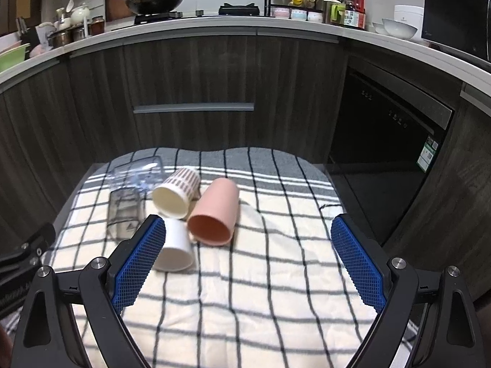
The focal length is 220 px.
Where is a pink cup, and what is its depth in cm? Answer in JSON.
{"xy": [223, 212], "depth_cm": 33.0}
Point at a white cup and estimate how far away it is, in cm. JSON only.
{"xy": [175, 256], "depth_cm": 28.0}
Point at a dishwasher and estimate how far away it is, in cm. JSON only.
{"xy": [391, 126], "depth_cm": 58.8}
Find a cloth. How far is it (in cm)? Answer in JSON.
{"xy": [269, 303], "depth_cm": 26.5}
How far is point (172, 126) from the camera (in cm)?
104.9
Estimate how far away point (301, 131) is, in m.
1.091
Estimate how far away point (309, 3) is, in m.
1.008
